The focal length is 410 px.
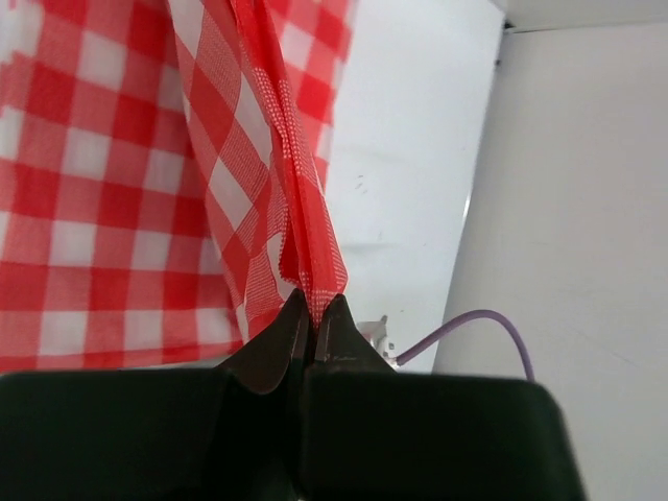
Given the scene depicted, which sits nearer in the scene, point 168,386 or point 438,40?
point 168,386

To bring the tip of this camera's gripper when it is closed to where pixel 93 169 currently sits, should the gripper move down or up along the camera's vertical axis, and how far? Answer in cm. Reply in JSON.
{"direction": "up", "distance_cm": 7.8}

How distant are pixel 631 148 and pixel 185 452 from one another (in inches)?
29.66

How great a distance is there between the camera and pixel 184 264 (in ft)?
1.138

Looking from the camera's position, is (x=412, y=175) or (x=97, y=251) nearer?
(x=97, y=251)

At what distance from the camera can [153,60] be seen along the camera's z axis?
0.298 m

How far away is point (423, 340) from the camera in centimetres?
68.9

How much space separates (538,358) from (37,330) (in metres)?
0.723

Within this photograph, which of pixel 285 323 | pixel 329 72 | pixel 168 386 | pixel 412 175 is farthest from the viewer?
pixel 412 175

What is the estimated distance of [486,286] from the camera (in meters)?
0.771

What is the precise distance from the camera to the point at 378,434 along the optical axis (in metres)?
0.031

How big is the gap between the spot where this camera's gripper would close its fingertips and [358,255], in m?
0.386

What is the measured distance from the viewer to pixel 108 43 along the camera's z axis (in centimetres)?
27.7

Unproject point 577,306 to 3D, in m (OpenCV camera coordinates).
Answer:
(0.400, 0.086, 0.668)

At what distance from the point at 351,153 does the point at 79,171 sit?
27.8cm

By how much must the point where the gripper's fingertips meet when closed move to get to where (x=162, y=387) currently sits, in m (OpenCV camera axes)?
(-0.008, -0.006, -0.116)

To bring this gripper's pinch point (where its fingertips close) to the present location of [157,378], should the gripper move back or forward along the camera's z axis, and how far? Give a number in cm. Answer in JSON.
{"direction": "back", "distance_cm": 11.6}

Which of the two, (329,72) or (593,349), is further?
(593,349)

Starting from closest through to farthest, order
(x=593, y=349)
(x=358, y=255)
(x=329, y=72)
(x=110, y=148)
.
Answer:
(x=110, y=148) → (x=329, y=72) → (x=358, y=255) → (x=593, y=349)

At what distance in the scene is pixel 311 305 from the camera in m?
0.123

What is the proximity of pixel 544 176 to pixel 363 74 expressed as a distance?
40.8 centimetres

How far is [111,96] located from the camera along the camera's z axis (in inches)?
11.42

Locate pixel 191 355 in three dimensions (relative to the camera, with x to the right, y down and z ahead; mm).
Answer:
(-124, 88, 355)

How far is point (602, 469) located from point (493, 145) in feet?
1.876

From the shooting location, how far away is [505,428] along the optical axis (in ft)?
0.101

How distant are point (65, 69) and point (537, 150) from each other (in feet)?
2.233

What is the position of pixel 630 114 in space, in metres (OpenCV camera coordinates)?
(0.443, -0.209, 0.604)
